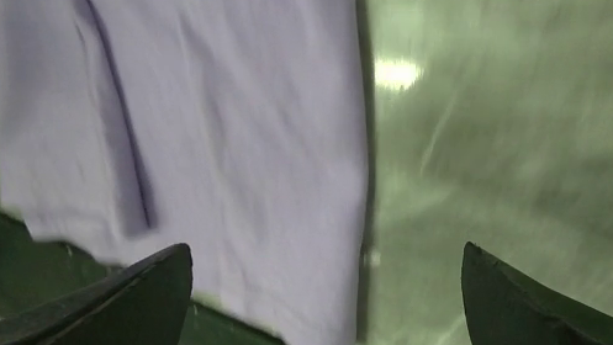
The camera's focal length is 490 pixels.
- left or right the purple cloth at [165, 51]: Left
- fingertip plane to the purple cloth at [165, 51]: 4 inches
